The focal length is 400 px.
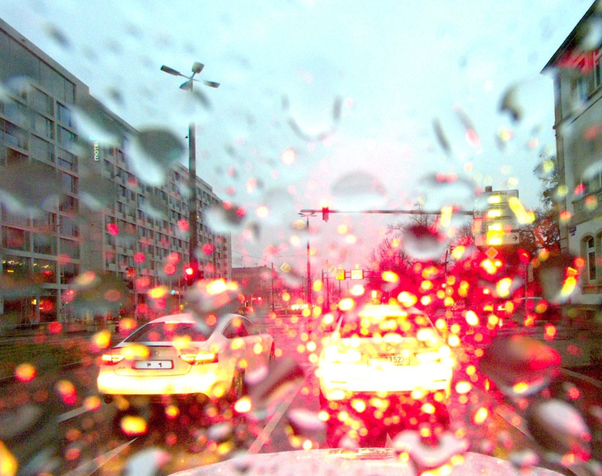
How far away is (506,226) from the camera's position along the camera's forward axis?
1534 cm

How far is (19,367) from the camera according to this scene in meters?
10.3

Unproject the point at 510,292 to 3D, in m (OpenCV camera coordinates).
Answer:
(40.52, 10.09, 71.17)

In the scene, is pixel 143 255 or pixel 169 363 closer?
pixel 169 363

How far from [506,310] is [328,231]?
47275 millimetres

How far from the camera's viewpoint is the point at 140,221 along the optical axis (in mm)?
75506

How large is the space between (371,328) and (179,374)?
260cm

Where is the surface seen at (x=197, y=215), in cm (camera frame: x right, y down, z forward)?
(-472, -92, 1984)

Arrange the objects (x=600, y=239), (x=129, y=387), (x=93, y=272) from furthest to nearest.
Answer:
(x=93, y=272)
(x=600, y=239)
(x=129, y=387)

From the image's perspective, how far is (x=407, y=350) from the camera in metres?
4.73

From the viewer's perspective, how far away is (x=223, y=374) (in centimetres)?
545

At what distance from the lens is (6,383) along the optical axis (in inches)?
331

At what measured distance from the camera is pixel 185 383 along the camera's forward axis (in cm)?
519

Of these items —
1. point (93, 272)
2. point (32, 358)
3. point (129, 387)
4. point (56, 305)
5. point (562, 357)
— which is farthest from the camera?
point (93, 272)

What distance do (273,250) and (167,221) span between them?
42.2m

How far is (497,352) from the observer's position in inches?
404

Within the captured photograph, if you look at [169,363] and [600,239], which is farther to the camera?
[600,239]

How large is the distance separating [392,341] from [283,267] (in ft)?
148

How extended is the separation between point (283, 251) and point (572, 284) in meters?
32.5

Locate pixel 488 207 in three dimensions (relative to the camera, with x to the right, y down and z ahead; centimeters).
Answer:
(771, -124, 1568)

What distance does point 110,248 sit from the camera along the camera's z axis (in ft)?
218

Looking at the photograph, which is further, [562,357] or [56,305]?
[56,305]

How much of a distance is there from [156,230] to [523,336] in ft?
249
